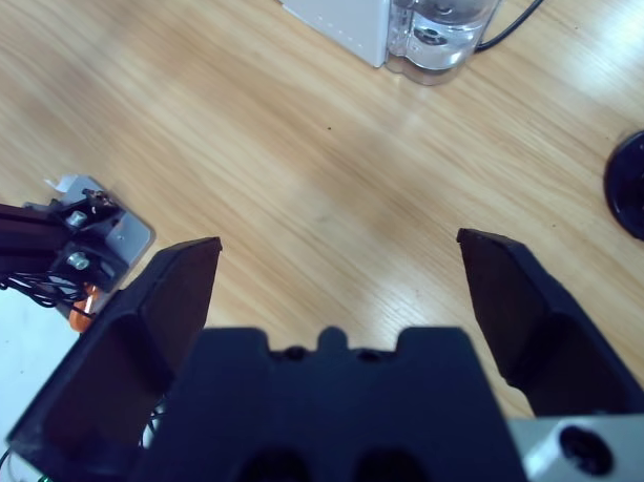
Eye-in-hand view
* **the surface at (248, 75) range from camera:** 33.6 cm
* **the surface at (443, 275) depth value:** 29.1 cm
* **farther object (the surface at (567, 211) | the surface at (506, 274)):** the surface at (567, 211)
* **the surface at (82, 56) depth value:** 36.5 cm
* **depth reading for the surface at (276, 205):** 31.9 cm
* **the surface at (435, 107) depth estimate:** 30.7 cm
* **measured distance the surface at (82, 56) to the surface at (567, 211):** 54.1 cm
